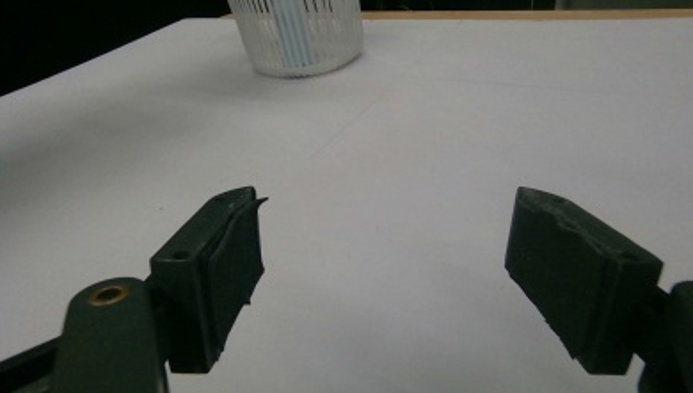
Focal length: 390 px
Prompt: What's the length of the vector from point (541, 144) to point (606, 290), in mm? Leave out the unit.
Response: 179

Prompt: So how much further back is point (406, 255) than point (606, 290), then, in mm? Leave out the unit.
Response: 113

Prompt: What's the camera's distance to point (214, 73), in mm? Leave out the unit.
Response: 433

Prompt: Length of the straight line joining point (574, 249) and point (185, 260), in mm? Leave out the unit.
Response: 76

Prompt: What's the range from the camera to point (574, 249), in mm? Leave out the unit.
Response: 78

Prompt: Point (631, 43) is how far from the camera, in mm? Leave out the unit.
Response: 308

